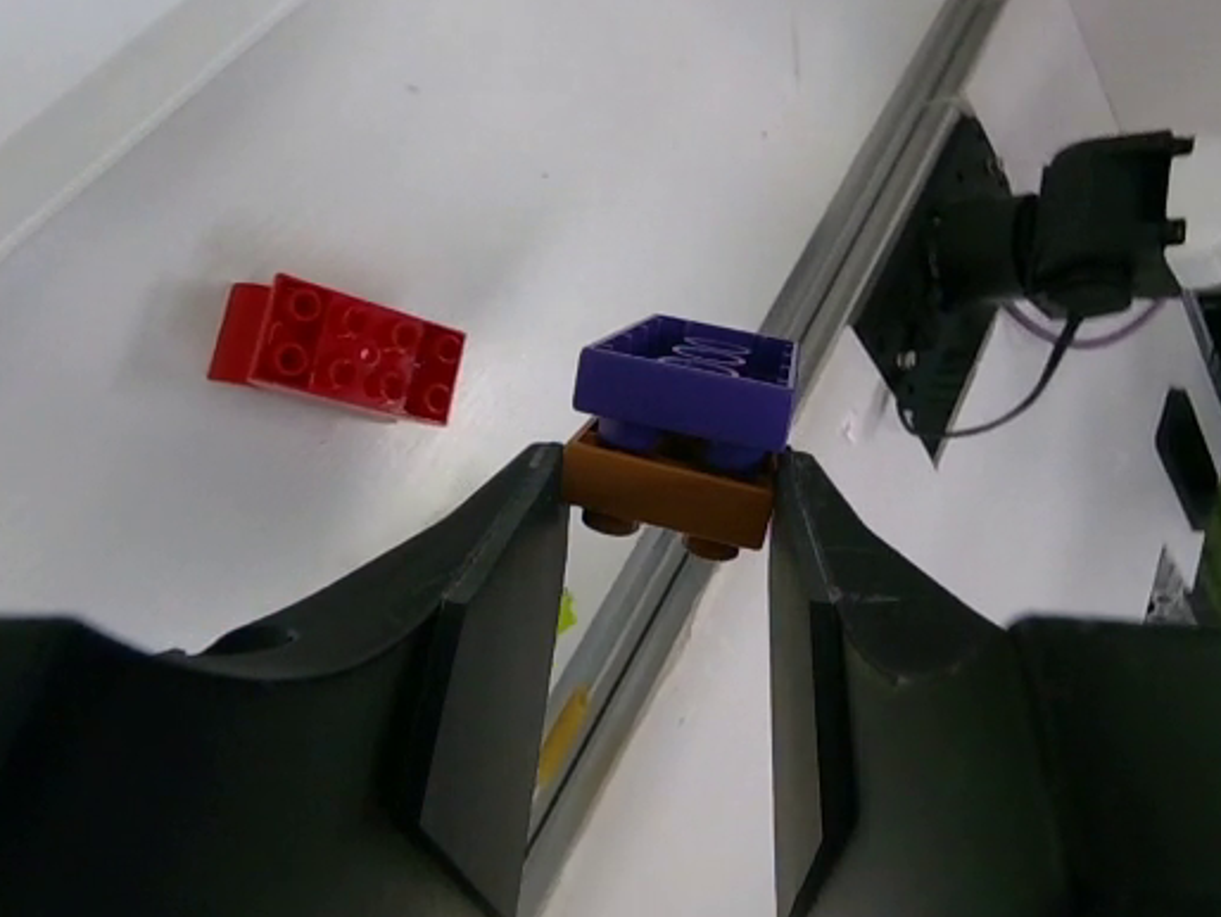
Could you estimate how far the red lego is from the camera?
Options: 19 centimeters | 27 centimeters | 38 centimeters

27 centimeters

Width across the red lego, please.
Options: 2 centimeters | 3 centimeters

3 centimeters

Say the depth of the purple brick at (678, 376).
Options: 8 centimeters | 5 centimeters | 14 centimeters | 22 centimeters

14 centimeters

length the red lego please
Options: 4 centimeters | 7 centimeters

7 centimeters

